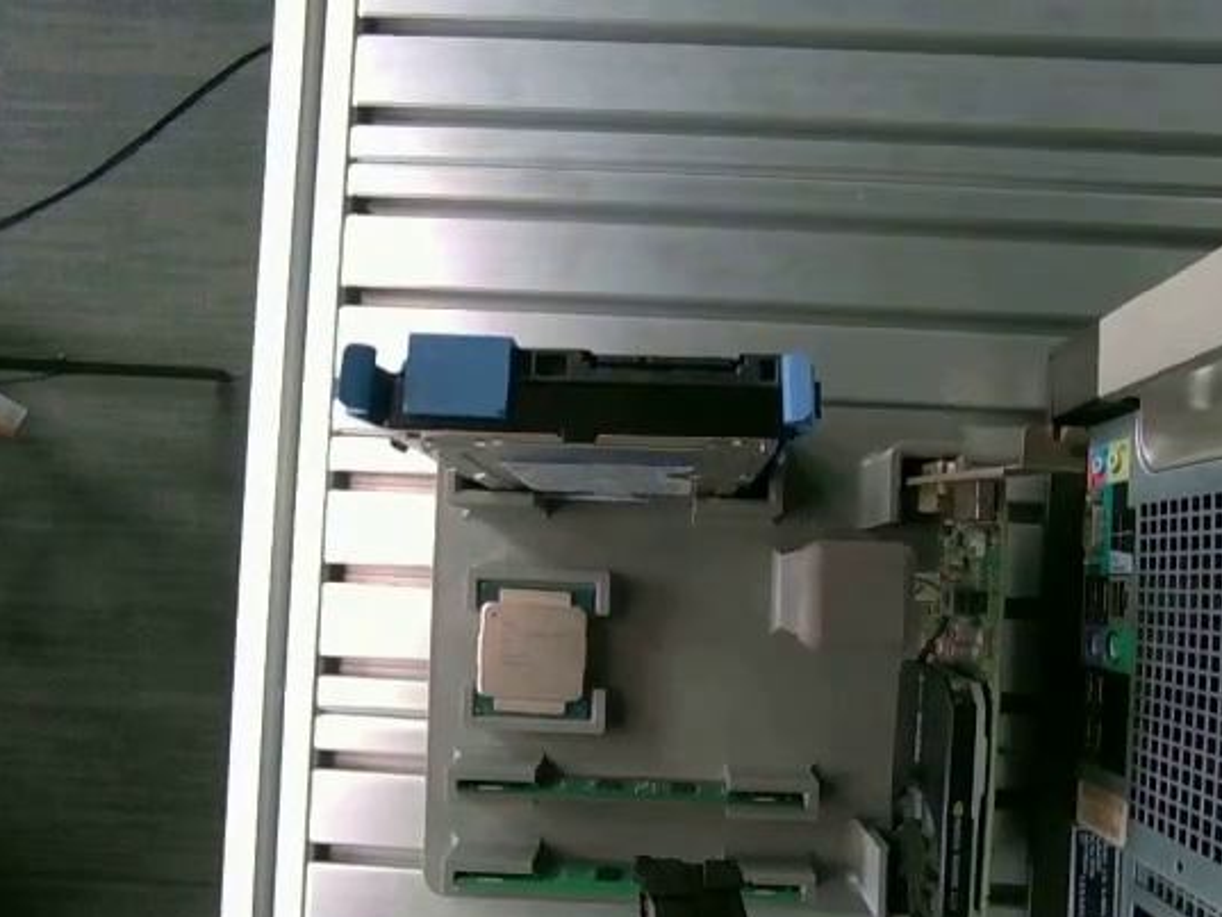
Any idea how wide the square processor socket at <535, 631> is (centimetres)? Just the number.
4.4
